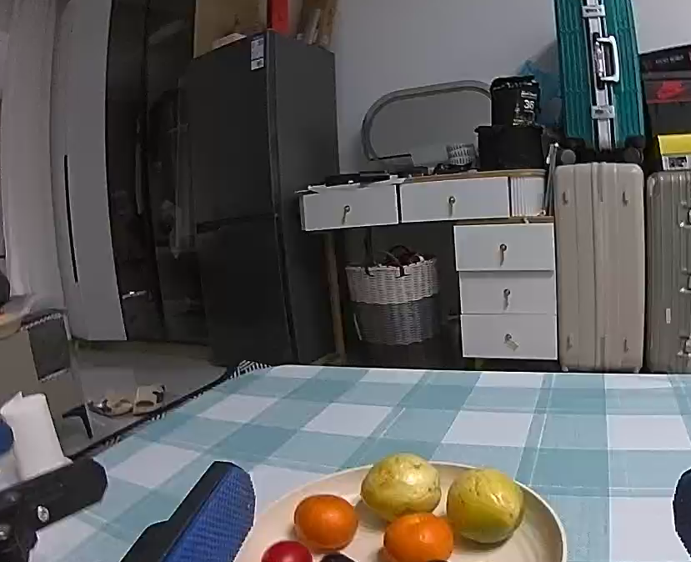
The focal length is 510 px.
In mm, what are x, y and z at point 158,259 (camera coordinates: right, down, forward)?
(-971, -123, 2520)

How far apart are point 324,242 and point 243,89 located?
0.718m

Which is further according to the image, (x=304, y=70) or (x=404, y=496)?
(x=304, y=70)

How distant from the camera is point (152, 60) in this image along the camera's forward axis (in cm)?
238.6

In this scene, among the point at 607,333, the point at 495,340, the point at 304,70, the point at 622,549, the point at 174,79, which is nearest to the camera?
the point at 622,549

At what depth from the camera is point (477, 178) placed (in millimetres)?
1614

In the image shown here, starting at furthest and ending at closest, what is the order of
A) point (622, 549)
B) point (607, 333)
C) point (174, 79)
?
point (174, 79) > point (607, 333) > point (622, 549)

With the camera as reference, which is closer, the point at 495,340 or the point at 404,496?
the point at 404,496

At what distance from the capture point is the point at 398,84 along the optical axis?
2.145 metres

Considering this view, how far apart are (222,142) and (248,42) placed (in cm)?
42.2

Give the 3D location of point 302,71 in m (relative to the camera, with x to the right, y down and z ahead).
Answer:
(-0.210, -0.868, 2.013)

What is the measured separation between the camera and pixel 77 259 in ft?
9.292

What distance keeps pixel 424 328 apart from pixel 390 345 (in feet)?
0.477

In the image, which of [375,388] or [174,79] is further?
[174,79]

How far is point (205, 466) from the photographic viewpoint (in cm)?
43.6

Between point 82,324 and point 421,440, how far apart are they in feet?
10.000

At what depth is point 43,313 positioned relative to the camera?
140.3 centimetres

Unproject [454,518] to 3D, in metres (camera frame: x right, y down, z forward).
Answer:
(0.056, 0.129, 0.253)

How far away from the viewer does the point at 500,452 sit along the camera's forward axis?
0.375 metres

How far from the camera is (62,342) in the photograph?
1.468m

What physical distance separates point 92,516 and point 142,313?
2469 millimetres

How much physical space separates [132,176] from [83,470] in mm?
2665

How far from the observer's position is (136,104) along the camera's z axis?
8.141 feet
